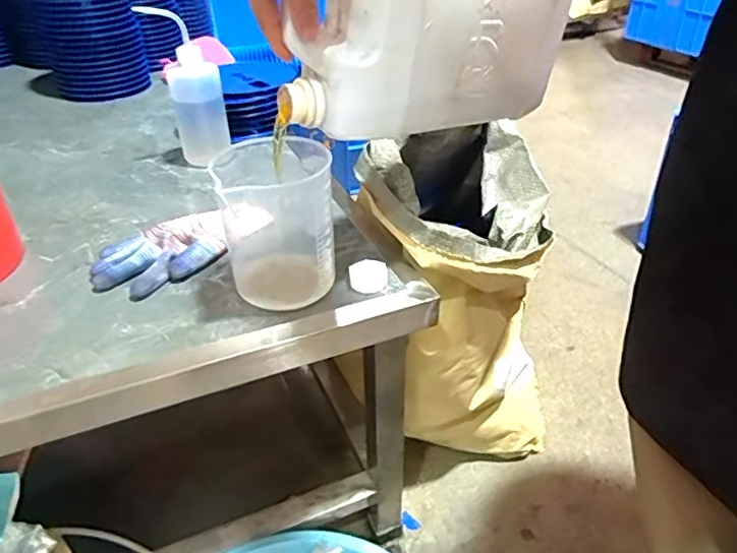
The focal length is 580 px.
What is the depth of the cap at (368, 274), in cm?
61.9
